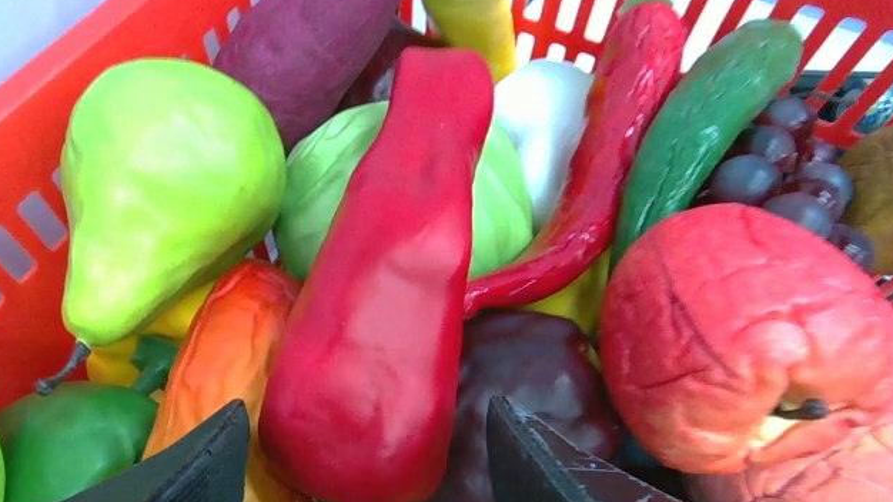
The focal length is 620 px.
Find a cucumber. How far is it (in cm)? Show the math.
Pixel: (705, 111)
Edges: (657, 112), (718, 162)
Span in the image = sqrt((718 - 657)^2 + (162 - 112)^2) = 79 px
Physical span ≈ 2.7 cm
Distance = focal length * physical span / span in the image = 620 * 2.7 / 79 = 21.2 cm
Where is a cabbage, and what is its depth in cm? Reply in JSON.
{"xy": [327, 161], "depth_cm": 20.7}
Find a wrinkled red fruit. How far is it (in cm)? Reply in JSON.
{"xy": [748, 333], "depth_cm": 13.3}
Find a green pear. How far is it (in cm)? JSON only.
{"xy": [163, 190], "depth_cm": 17.2}
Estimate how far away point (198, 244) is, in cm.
18.1
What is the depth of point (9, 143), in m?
0.185
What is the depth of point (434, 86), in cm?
17.8
